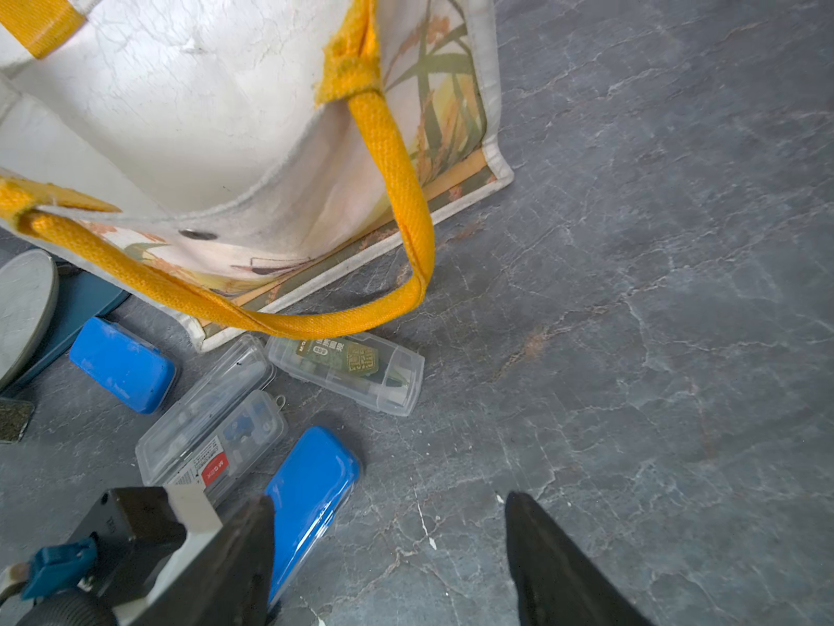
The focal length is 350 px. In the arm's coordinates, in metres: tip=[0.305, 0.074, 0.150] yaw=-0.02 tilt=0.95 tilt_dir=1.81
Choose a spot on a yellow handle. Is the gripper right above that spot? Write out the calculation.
Yellow handle: at (12, 196)
Spot straight below the gripper: (467, 500)
Offset right in the image ≈ -0.119 m
Offset up in the image ≈ 0.088 m
Image right, in the arm's axes = (cos(yaw), sin(yaw)) = (cos(-0.02), sin(-0.02)) = (1.000, -0.020)
Image up, in the arm's axes = (-sin(yaw), cos(yaw)) = (0.020, 1.000)
Move = offset right × image right + offset up × image up = -0.119 × (1.000, -0.020) + 0.088 × (0.020, 1.000) = (-0.117, 0.090) m
New position = tip + move = (0.305, 0.074) + (-0.117, 0.090) = (0.188, 0.164) m
Distance to move = √((-0.117)² + 0.090²) = 0.148 m
Lined up (within 0.02 m)? 0.148 ≥ 0.02, so no
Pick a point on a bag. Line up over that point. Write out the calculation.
Bag: at (131, 129)
Spot straight below the gripper: (467, 500)
Offset right in the image ≈ -0.190 m
Offset up in the image ≈ 0.211 m
Image right, in the arm's axes = (cos(yaw), sin(yaw)) = (cos(-0.02), sin(-0.02)) = (1.000, -0.020)
Image up, in the arm's axes = (-sin(yaw), cos(yaw)) = (0.020, 1.000)
Move = offset right × image right + offset up × image up = -0.190 × (1.000, -0.020) + 0.211 × (0.020, 1.000) = (-0.186, 0.215) m
New position = tip + move = (0.305, 0.074) + (-0.186, 0.215) = (0.119, 0.289) m
Distance to move = √((-0.186)² + 0.215²) = 0.284 m
Lined up before the move (within 0.02 m)? 0.284 ≥ 0.02, so no
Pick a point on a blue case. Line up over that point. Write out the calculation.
Blue case: at (127, 366)
Spot straight below the gripper: (467, 500)
Offset right in the image ≈ -0.320 m
Offset up in the image ≈ 0.104 m
Image right, in the arm's axes = (cos(yaw), sin(yaw)) = (cos(-0.02), sin(-0.02)) = (1.000, -0.020)
Image up, in the arm's axes = (-sin(yaw), cos(yaw)) = (0.020, 1.000)
Move = offset right × image right + offset up × image up = -0.320 × (1.000, -0.020) + 0.104 × (0.020, 1.000) = (-0.318, 0.110) m
New position = tip + move = (0.305, 0.074) + (-0.318, 0.110) = (-0.013, 0.184) m
Distance to move = √((-0.318)² + 0.110²) = 0.336 m
Lined up before the move (within 0.02 m)? 0.336 ≥ 0.02, so no
